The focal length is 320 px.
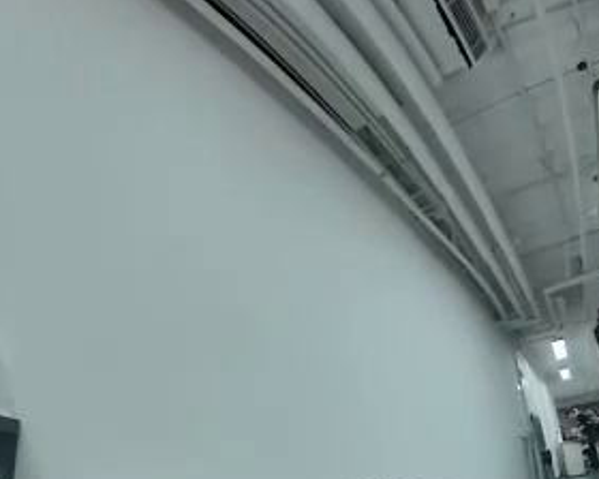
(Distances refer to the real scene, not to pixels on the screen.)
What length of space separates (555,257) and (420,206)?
178.0 centimetres

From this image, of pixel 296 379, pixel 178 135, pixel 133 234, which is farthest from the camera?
pixel 178 135

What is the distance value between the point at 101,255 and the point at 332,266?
2.617ft

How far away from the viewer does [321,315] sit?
1.066 m

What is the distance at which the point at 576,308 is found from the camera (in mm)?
2985

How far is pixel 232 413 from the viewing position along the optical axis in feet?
2.206

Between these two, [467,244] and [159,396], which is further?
[467,244]

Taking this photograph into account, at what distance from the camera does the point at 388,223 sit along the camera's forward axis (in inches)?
72.55

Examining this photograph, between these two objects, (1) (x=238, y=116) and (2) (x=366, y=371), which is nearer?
(2) (x=366, y=371)

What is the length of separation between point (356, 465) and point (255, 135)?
1.202 meters

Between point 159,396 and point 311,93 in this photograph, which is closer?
point 159,396

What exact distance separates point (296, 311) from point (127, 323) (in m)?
0.495

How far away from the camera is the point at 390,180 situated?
1.774 meters

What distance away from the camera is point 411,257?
189.1 cm

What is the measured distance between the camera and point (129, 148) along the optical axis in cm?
83.9

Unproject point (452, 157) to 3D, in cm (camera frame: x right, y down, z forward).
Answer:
(78.1, -47.3, 162.4)

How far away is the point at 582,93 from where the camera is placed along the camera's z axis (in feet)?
4.803

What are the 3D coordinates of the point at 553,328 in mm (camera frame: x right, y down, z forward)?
(3159, 972, 3132)

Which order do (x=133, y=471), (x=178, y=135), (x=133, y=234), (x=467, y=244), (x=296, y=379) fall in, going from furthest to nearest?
(x=467, y=244)
(x=178, y=135)
(x=296, y=379)
(x=133, y=234)
(x=133, y=471)

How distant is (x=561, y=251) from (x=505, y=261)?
762 mm

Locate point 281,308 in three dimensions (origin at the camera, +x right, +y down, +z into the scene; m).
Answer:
(-0.057, 0.201, 0.951)

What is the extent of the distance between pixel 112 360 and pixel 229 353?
271 mm

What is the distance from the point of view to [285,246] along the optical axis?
1.099m
